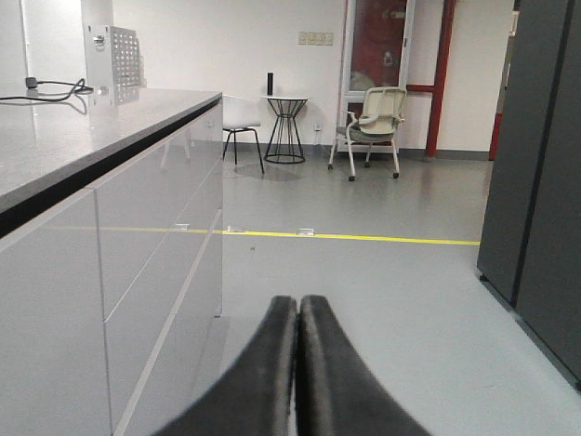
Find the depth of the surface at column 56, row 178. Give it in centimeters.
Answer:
50 centimeters.
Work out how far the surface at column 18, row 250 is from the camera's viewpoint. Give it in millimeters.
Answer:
424 millimeters.
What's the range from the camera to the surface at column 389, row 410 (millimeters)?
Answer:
74 millimeters.
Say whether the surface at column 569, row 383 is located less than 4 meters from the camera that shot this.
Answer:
Yes.
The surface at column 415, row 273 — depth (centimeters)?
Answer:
251 centimeters.
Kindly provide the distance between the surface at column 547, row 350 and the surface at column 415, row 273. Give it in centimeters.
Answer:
76 centimeters.
